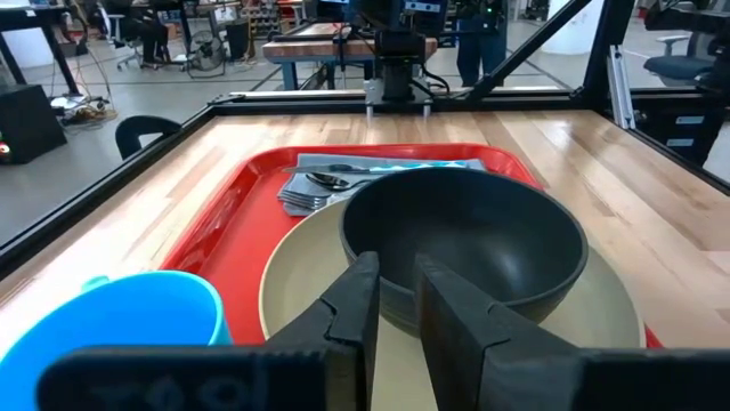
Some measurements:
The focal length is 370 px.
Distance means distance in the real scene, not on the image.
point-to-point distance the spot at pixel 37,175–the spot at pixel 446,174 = 333.7cm
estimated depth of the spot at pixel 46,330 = 16.3cm
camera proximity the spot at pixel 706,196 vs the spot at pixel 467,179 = the spot at pixel 467,179
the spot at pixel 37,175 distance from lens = 259.8cm
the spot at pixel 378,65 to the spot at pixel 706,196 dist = 52.8cm
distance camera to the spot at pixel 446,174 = 30.1cm
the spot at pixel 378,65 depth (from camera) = 69.9cm
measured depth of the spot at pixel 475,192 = 29.4cm
